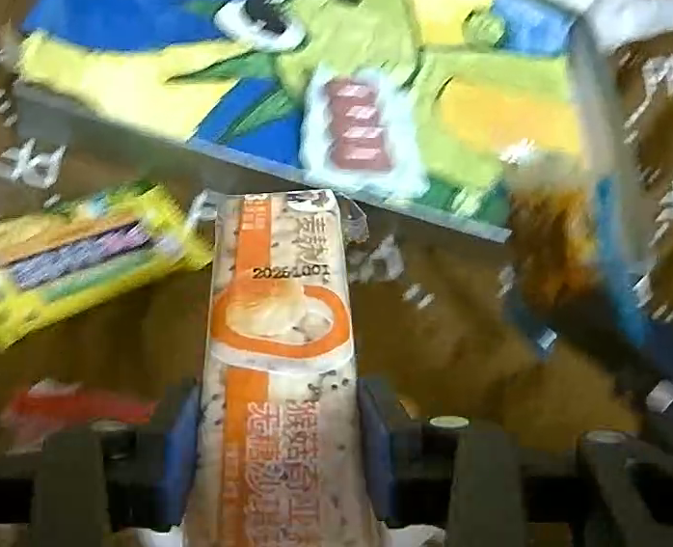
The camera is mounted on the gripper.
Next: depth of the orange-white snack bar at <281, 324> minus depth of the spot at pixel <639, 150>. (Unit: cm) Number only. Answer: -28.7
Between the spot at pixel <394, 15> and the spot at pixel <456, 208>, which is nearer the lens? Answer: spot at pixel <456, 208>
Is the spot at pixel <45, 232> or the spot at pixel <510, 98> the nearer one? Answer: spot at pixel <45, 232>
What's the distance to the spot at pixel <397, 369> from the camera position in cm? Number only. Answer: 32.9
